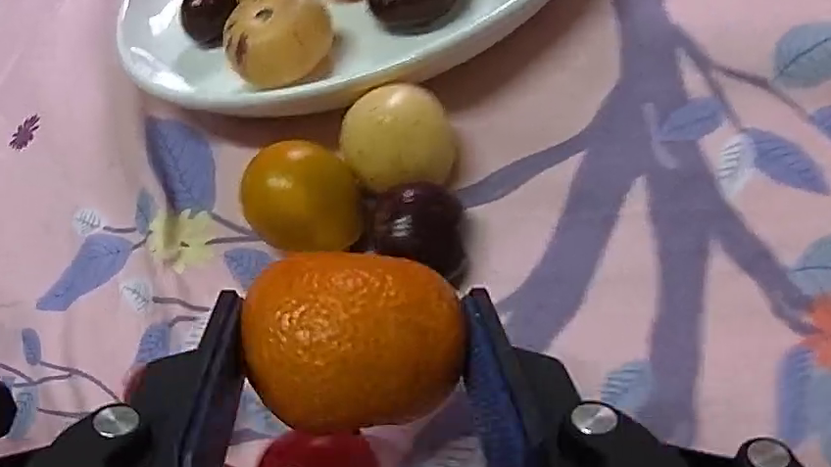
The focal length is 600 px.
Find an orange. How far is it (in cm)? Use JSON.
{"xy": [352, 338], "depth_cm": 10.1}
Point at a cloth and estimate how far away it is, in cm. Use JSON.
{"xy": [804, 170], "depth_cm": 15.6}
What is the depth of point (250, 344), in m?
0.106
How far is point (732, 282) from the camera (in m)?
0.145
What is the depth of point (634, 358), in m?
0.143
